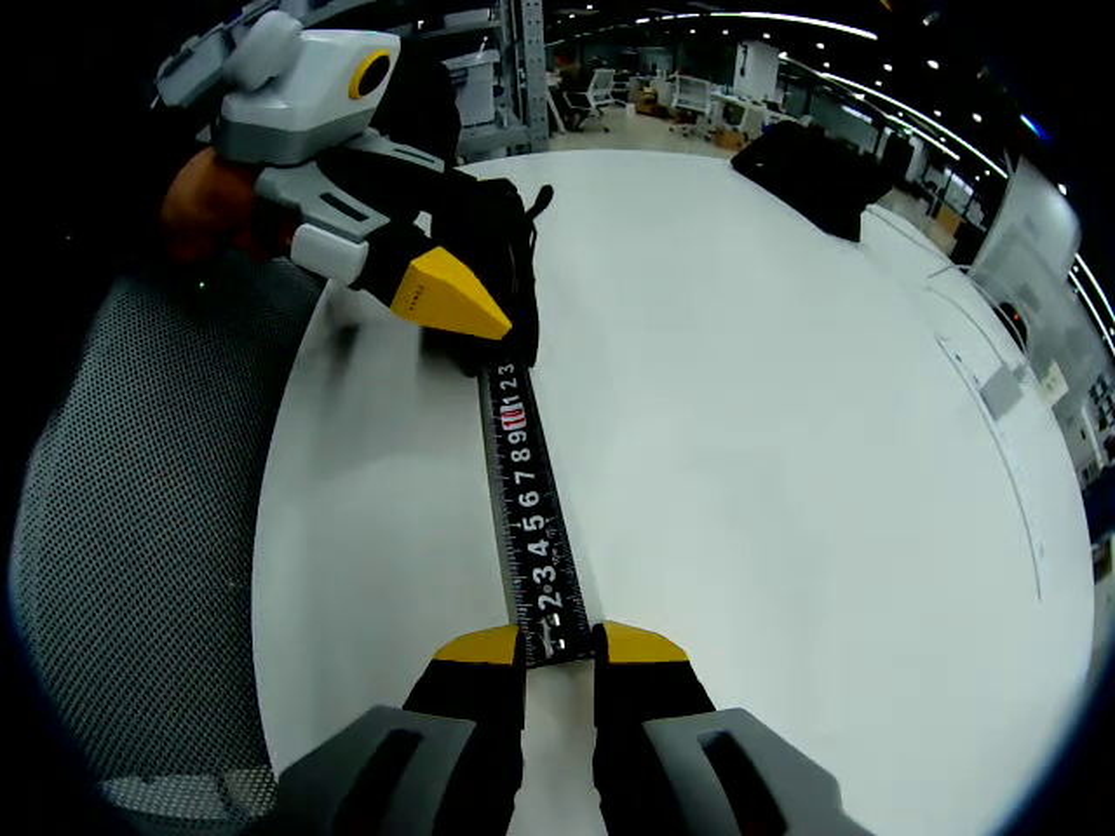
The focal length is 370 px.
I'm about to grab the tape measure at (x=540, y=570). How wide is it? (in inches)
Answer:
0.9in
